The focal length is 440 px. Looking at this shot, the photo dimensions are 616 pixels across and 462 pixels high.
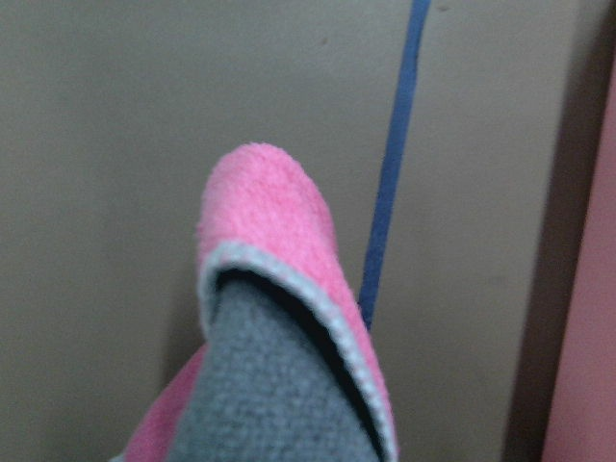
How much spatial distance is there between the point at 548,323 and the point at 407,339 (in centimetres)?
8.1

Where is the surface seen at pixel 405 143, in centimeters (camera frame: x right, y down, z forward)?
(5.1, -4.5, 23.4)

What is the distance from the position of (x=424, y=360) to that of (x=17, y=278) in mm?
217

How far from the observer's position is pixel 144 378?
23.3 centimetres

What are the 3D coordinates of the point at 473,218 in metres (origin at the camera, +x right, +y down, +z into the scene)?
(0.089, -0.006, 0.241)

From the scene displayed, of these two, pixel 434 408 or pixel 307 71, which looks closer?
pixel 307 71

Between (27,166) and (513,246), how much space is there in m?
0.255

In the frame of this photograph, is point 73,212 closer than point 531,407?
Yes

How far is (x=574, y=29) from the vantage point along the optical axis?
0.236 meters

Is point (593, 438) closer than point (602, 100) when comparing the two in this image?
Yes

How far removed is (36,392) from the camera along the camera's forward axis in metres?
0.229

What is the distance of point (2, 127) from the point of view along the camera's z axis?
21.5cm

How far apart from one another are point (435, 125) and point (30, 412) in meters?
0.259

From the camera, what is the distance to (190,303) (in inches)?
9.12

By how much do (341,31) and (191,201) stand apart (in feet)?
0.378

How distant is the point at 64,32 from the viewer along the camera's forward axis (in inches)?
8.40

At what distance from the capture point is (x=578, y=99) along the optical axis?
0.240 m

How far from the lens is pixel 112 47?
21.6 cm

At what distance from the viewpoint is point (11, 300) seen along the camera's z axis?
224mm

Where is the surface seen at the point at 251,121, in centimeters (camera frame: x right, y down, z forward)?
(-2.9, -5.5, 22.6)

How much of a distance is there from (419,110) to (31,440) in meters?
0.266
